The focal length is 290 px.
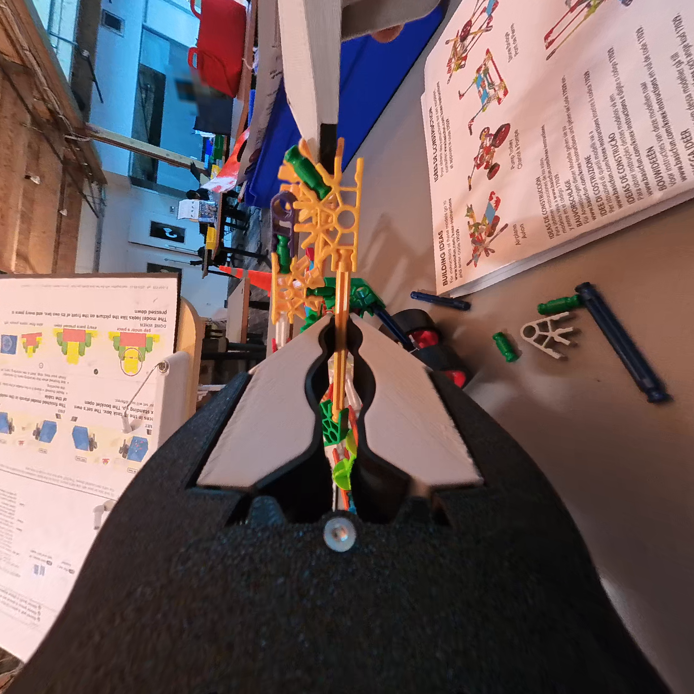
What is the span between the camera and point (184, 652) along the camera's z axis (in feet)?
0.128

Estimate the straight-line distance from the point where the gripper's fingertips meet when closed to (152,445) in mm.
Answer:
237

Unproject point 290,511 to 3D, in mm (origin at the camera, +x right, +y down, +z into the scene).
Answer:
(-14, 42, 74)

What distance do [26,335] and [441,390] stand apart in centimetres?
48.8

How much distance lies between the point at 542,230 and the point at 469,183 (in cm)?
6.4

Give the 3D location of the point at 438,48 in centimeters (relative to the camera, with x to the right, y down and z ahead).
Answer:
(6.7, -22.0, 21.4)

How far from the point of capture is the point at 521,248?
0.496 feet

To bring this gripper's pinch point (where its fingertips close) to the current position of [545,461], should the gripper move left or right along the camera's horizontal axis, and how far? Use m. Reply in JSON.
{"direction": "right", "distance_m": 0.099}

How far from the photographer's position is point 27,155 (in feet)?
15.103

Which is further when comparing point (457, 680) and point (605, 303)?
point (605, 303)

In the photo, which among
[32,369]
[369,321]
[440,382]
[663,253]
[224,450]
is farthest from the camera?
[32,369]

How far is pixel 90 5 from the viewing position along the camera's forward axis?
4892mm

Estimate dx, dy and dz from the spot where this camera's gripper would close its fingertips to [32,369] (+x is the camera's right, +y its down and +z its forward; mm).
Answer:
(-371, 43, 192)

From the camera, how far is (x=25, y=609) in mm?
329

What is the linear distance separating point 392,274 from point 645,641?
248 millimetres

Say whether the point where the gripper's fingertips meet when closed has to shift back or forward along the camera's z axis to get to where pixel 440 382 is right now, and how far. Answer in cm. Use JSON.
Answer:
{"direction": "back", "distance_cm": 6.1}

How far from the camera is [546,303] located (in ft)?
0.492

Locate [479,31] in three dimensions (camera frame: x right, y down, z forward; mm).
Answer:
(83, -197, 182)

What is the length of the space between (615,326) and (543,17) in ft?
0.522

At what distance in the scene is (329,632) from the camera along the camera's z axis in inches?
1.60

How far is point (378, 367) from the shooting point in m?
0.098

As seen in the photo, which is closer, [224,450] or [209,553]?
[209,553]

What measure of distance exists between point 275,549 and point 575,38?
0.225 metres

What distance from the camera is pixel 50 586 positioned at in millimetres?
320

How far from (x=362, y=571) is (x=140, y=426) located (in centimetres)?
33.4

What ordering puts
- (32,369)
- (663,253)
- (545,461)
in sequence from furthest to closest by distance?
(32,369)
(545,461)
(663,253)

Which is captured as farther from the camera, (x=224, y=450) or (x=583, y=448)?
(x=583, y=448)
